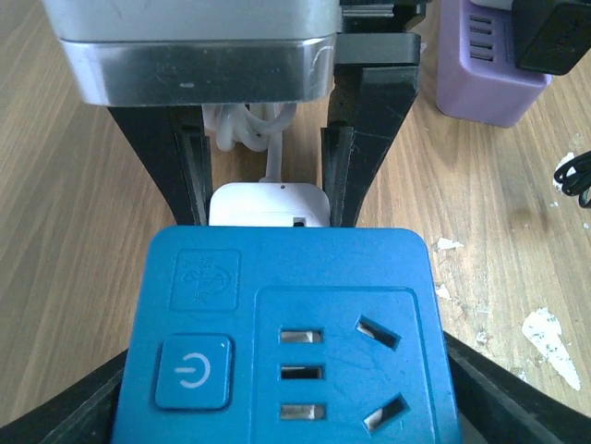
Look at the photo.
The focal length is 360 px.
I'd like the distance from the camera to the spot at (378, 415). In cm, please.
6.5
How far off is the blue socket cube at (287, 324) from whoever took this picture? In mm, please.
70
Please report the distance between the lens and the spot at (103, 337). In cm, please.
15.2
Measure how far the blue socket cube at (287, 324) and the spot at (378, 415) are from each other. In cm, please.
2.3
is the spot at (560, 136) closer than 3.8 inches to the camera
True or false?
False.
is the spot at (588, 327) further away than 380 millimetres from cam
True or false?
False.
